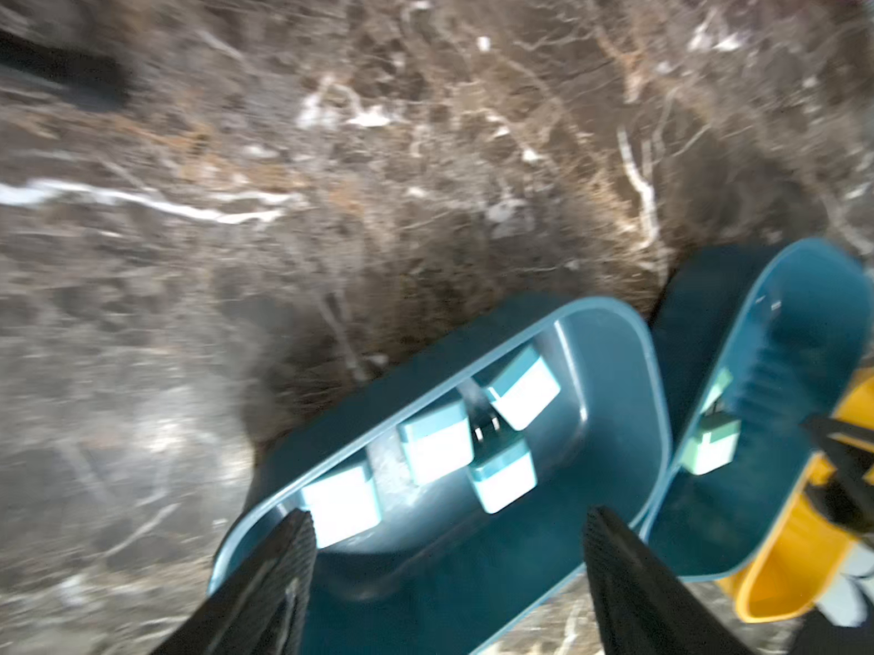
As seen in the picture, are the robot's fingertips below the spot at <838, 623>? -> no
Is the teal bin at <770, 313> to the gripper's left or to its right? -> right
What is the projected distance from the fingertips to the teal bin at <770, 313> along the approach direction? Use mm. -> 226
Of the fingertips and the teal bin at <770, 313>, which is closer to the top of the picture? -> the teal bin at <770, 313>
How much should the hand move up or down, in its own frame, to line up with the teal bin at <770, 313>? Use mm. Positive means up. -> -57
